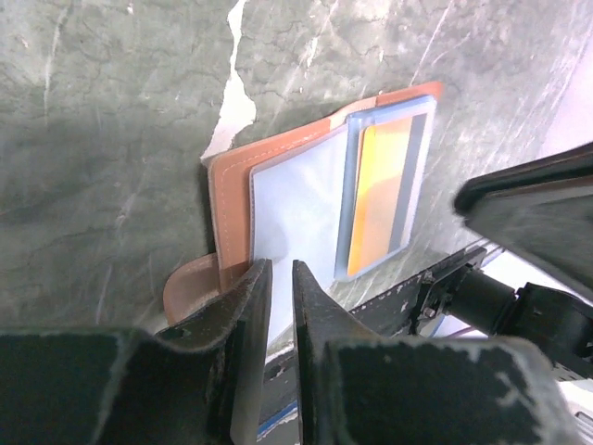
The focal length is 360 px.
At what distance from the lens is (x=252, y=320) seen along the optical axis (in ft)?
0.299

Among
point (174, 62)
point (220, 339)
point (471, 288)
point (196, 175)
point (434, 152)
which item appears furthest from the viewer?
point (471, 288)

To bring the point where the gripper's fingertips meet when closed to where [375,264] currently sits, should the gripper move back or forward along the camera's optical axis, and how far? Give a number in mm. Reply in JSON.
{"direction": "forward", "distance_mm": 77}

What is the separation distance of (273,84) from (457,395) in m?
0.121

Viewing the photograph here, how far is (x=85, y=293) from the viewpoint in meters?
0.111

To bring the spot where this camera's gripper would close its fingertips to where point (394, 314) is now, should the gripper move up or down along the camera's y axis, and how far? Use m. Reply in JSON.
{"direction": "down", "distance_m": 0.066}

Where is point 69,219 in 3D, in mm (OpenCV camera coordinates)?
(-62, -2, 99)

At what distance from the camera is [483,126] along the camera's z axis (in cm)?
31.3

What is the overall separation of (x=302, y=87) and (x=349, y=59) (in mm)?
30

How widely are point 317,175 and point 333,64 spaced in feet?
0.151

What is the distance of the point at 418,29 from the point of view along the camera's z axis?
0.183m

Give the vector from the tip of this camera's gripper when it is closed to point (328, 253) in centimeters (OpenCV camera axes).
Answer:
(1.6, -0.4, 3.9)

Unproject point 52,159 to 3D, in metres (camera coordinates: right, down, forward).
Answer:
(-0.061, -0.016, 0.090)

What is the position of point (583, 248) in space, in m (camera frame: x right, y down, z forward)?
(0.094, 0.008, 0.118)

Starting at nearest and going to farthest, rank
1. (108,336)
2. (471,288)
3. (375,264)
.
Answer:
(108,336)
(375,264)
(471,288)

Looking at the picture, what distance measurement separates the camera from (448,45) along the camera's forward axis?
0.213m

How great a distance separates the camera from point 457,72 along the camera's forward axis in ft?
0.770

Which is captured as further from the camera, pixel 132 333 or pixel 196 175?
pixel 196 175

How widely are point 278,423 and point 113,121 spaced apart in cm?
21.9

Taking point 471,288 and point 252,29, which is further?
point 471,288

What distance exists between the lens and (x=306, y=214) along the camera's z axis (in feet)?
0.524

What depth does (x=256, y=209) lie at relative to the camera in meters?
0.135

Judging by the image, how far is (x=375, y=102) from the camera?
0.178 m

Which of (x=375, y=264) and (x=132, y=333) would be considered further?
(x=375, y=264)

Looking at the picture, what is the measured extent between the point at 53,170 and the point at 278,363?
16.7 centimetres

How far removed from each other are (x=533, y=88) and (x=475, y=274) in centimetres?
21.2

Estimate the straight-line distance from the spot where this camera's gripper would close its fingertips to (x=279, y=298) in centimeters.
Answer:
2.7
